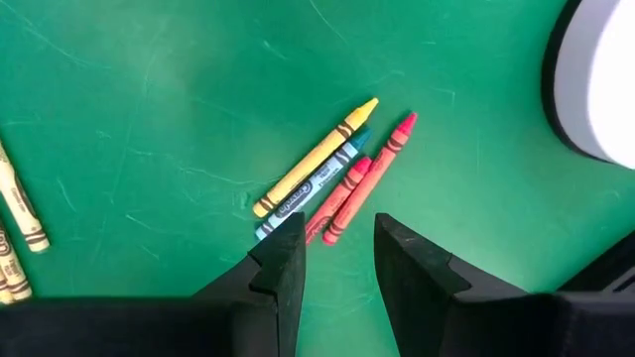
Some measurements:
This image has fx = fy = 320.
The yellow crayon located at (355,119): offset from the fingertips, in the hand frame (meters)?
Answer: I'd say 0.012 m to the right, 0.023 m up and 0.081 m forward.
